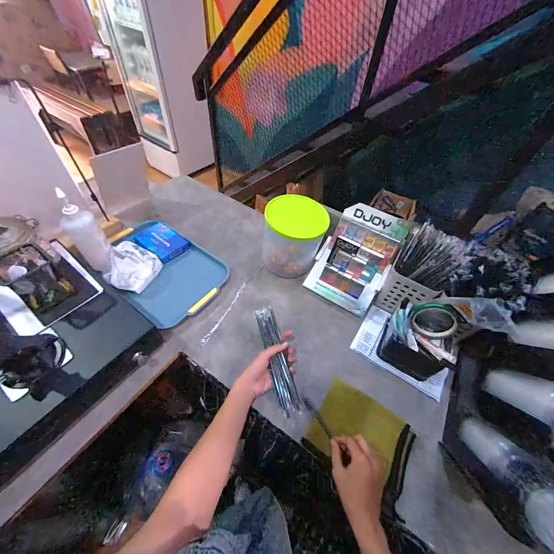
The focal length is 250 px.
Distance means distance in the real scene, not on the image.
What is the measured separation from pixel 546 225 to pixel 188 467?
78.1cm

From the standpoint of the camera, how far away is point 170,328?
57.9 cm

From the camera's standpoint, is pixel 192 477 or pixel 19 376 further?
pixel 19 376

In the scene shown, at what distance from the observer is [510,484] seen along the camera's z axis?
34.1cm

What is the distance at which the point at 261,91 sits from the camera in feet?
4.70

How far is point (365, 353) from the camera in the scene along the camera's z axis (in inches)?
23.40

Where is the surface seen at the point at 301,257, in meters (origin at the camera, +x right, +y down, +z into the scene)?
(0.066, -0.055, 0.693)

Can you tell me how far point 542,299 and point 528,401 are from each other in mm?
180

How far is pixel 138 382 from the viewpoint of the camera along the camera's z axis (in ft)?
1.71

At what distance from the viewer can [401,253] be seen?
634 millimetres

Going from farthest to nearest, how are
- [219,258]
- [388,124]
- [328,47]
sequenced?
[388,124] → [328,47] → [219,258]

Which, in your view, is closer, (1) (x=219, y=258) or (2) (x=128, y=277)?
(2) (x=128, y=277)

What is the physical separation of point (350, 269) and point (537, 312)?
346mm

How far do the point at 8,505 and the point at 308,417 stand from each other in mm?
502

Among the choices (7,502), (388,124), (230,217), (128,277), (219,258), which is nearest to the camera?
(7,502)

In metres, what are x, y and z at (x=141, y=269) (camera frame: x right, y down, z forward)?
(-0.336, -0.019, 0.630)

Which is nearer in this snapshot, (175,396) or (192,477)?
(192,477)

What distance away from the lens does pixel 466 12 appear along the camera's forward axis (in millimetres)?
814

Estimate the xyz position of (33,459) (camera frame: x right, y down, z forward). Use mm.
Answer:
(-407, 305, 425)

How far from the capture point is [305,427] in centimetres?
49.0

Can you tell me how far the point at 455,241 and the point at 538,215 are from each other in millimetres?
165

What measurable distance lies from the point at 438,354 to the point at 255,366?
36.9 cm

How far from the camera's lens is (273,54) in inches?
49.62
